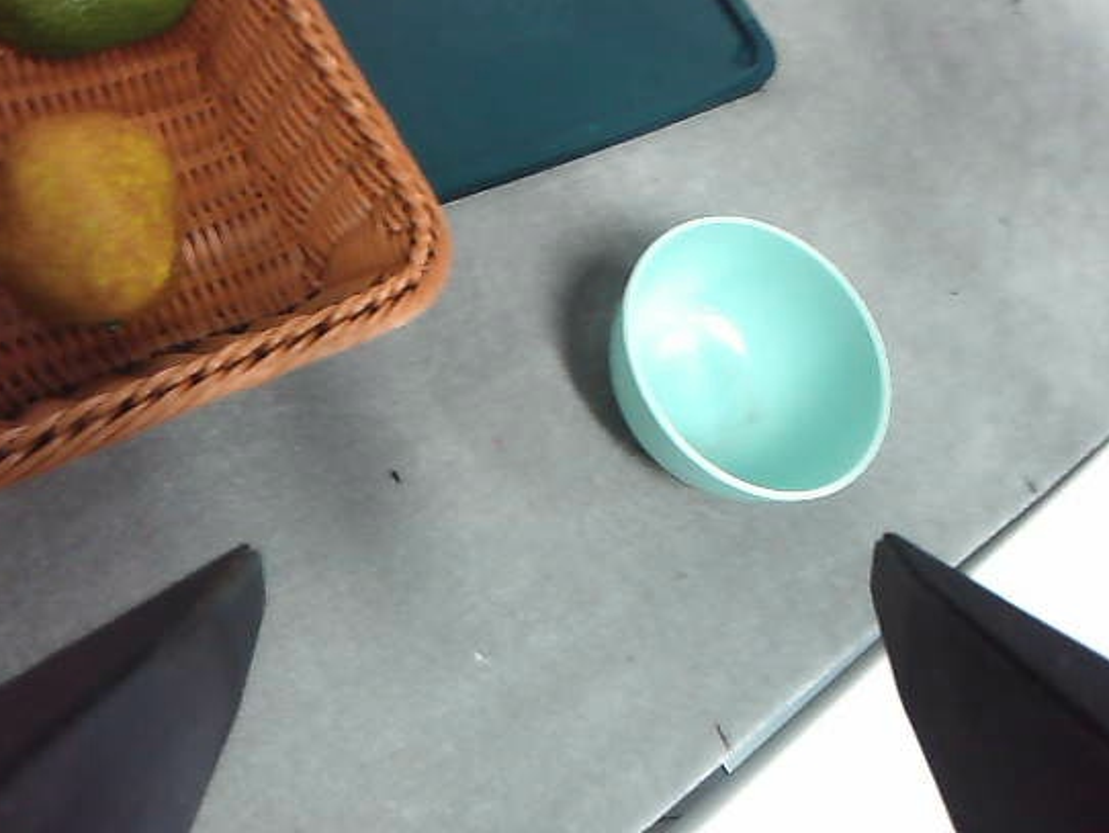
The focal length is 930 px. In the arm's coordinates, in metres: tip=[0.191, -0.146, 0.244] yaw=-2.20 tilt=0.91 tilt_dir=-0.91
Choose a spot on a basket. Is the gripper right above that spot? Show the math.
Basket: pixel (293, 158)
Spot straight below the gripper: (352, 744)
Gap right in the image ≈ -0.048 m
Gap up in the image ≈ 0.197 m
Image right, in the arm's axes = (cos(yaw), sin(yaw)) = (cos(-2.20), sin(-2.20)) = (-0.589, -0.808)
Image up, in the arm's axes = (-sin(yaw), cos(yaw)) = (0.808, -0.589)
Move = gap right × image right + gap up × image up = -0.048 × (-0.589, -0.808) + 0.197 × (0.808, -0.589) = (0.187, -0.077) m
Goal = tip + move = (0.191, -0.146) + (0.187, -0.077) = (0.378, -0.223) m
Length of the move = √(0.187² + (-0.077)²) = 0.202 m
Lined up (within 0.02 m)? 0.202 ≥ 0.02, so no
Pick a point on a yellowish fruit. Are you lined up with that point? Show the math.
Yellowish fruit: pixel (89, 220)
Spot straight below the gripper: (352, 744)
Gap right in the image ≈ -0.103 m
Gap up in the image ≈ 0.139 m
Image right, in the arm's axes = (cos(yaw), sin(yaw)) = (cos(-2.20), sin(-2.20)) = (-0.589, -0.808)
Image up, in the arm's axes = (-sin(yaw), cos(yaw)) = (0.808, -0.589)
Move = gap right × image right + gap up × image up = -0.103 × (-0.589, -0.808) + 0.139 × (0.808, -0.589) = (0.173, 0.001) m
Goal = tip + move = (0.191, -0.146) + (0.173, 0.001) = (0.364, -0.145) m
Length of the move = √(0.173² + 0.001²) = 0.173 m
Lined up (within 0.02 m)? 0.173 ≥ 0.02, so no
